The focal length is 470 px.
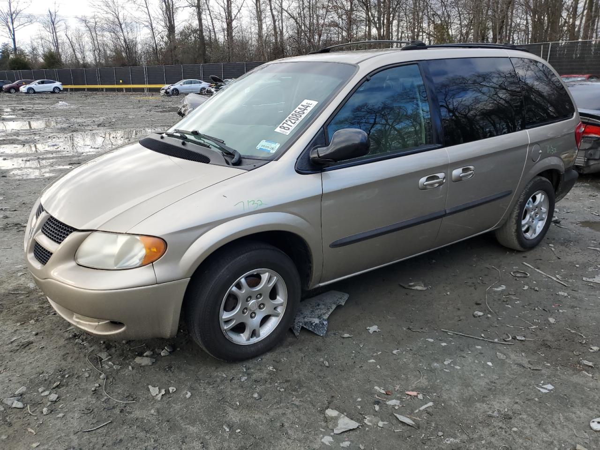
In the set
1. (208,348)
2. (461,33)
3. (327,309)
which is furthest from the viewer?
(461,33)

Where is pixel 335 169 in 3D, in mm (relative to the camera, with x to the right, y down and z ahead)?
(233, -362, 3092)

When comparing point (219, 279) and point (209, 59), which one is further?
point (209, 59)

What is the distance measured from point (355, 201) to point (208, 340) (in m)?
1.31

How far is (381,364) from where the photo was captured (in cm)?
303

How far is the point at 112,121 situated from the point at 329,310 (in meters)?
16.3

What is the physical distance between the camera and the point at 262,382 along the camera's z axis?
2.85 meters

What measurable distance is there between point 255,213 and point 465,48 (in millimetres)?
2565

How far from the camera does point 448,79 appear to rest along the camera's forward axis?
3752mm

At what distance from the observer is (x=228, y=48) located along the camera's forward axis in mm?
45031

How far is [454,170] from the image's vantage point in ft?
12.0

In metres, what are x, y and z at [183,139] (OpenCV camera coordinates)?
(-0.86, -0.63, 3.48)

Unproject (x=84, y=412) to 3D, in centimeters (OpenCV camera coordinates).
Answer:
(-117, 102, 256)

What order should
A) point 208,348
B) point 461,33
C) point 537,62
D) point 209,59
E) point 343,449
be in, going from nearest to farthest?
point 343,449 < point 208,348 < point 537,62 < point 461,33 < point 209,59

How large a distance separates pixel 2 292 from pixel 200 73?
43756 mm

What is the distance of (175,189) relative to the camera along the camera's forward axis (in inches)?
109

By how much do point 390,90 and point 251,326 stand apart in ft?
6.41

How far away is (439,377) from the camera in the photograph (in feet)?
9.52

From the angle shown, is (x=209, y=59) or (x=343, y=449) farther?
(x=209, y=59)

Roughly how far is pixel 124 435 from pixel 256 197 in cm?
145

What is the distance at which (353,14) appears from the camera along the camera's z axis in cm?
2067

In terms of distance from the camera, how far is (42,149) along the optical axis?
36.4 feet

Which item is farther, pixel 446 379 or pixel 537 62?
pixel 537 62
